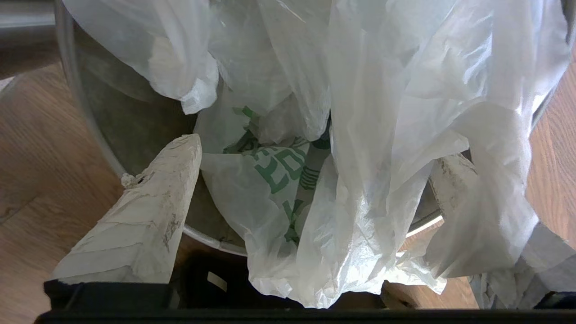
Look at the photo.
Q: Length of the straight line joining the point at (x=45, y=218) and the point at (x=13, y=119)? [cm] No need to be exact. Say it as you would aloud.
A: Twenty-one centimetres
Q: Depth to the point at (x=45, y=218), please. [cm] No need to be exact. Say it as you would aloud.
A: Fifty-four centimetres
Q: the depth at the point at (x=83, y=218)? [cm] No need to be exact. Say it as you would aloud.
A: Fifty-five centimetres
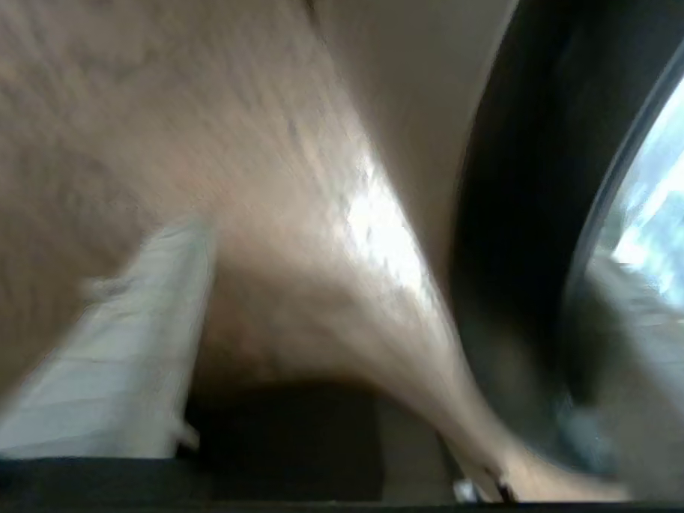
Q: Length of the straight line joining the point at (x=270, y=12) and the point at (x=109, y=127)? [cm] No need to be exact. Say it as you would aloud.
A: Sixteen centimetres
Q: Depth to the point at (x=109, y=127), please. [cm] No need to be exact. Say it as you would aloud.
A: Thirty-eight centimetres
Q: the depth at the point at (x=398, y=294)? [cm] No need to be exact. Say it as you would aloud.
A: Fifty-two centimetres
